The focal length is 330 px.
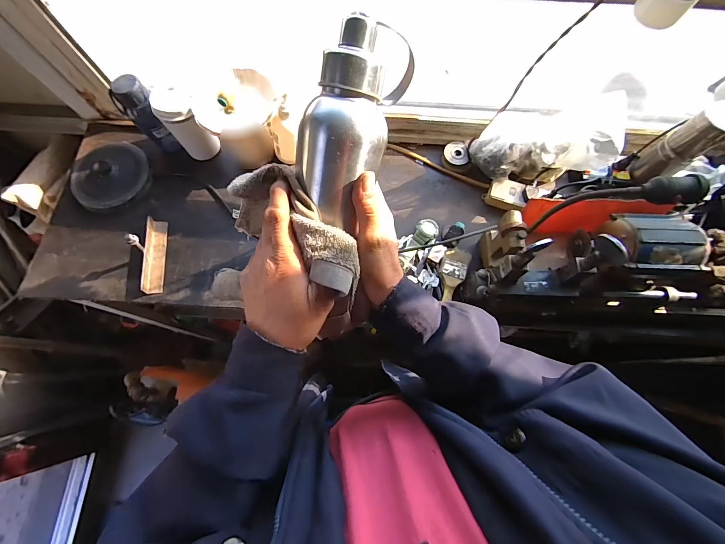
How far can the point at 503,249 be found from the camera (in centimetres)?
52.4

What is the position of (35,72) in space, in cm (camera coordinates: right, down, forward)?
(-56.6, -34.6, 56.7)

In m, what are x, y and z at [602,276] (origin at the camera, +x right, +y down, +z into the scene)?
(0.376, 0.007, 0.512)

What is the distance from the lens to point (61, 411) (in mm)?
950

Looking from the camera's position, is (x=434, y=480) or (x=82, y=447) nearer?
(x=434, y=480)

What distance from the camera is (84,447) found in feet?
3.310

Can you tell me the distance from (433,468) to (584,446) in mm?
110

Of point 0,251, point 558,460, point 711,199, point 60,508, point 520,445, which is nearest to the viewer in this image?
point 558,460

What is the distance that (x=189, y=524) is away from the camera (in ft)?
0.861

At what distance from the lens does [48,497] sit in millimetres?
1039

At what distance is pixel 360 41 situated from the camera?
0.265 m

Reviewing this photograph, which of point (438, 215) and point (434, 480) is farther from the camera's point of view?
point (438, 215)

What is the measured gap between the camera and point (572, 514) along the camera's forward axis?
7.49 inches

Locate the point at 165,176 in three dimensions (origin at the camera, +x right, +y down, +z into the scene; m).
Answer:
(-0.387, -0.187, 0.643)

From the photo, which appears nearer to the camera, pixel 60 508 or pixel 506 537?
pixel 506 537

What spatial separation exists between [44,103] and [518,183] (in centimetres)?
99.4

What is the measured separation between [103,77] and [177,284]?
0.380m

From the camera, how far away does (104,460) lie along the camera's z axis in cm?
105.0

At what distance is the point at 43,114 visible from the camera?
0.711 meters

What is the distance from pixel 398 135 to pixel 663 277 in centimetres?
50.5

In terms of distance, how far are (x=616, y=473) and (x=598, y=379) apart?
0.378 feet

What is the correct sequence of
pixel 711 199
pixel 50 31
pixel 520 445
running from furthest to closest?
pixel 711 199, pixel 50 31, pixel 520 445

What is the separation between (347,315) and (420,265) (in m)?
0.318
